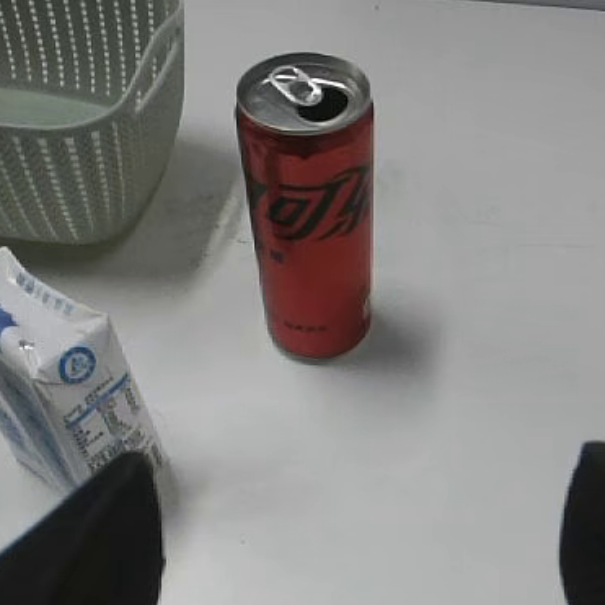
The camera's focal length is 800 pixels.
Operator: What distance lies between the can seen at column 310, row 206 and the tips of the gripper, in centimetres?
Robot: The gap is 21.6 cm.
